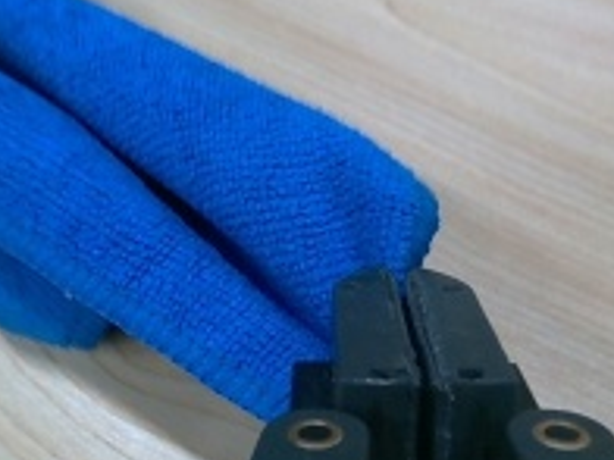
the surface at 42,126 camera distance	14.8 centimeters.
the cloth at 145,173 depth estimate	14.8 centimeters.
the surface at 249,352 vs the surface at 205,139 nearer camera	The surface at 249,352.
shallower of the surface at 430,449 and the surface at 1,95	The surface at 430,449.
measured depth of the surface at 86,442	14.4 centimeters.
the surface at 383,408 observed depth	7.4 centimeters.
